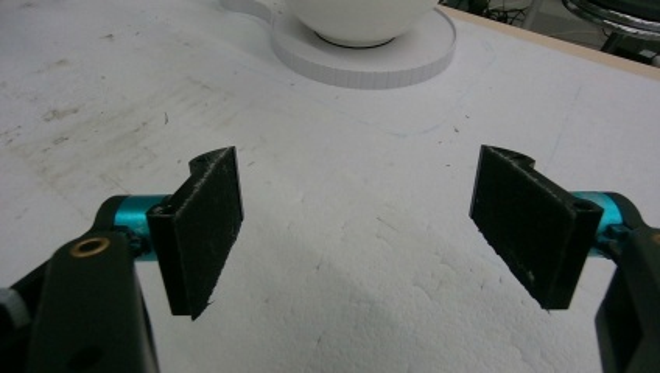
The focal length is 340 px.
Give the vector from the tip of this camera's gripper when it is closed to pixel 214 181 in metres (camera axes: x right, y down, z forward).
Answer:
(-0.041, -0.008, -0.019)

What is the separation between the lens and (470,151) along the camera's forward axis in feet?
0.706

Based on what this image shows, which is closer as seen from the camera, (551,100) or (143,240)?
(143,240)

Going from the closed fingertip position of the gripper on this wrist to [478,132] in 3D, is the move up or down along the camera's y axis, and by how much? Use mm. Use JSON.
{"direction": "up", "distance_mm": 43}

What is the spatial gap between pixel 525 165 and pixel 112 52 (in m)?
0.329

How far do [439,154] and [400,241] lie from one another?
0.072 meters

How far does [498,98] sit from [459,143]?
68 millimetres

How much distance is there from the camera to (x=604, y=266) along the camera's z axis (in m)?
0.163

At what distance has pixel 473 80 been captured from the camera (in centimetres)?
27.2

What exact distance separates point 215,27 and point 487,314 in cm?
32.6

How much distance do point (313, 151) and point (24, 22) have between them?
0.330m

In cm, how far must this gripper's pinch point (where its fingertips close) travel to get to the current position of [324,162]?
9.7

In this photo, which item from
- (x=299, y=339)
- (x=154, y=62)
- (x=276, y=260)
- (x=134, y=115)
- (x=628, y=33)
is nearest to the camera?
(x=299, y=339)

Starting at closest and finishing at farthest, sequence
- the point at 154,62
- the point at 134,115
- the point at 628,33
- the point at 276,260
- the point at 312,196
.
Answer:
the point at 276,260, the point at 312,196, the point at 134,115, the point at 154,62, the point at 628,33

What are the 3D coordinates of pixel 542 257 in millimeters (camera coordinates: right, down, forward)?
(52, 17, 82)

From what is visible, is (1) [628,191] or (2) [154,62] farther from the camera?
(2) [154,62]

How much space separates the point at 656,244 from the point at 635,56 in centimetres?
200.8

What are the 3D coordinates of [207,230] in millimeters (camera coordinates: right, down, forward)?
(-32, 12, 88)

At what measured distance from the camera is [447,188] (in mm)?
194

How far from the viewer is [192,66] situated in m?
0.275

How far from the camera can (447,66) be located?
0.283 m

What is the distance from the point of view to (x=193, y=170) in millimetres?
95

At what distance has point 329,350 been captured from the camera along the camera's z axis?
0.137 meters

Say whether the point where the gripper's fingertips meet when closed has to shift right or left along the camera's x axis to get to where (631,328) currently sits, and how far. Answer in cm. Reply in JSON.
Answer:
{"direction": "right", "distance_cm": 4.7}

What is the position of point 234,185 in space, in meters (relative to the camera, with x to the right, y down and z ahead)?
(-0.032, 0.000, 0.112)

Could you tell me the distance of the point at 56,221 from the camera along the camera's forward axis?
17.5 centimetres

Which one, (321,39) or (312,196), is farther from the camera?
(321,39)
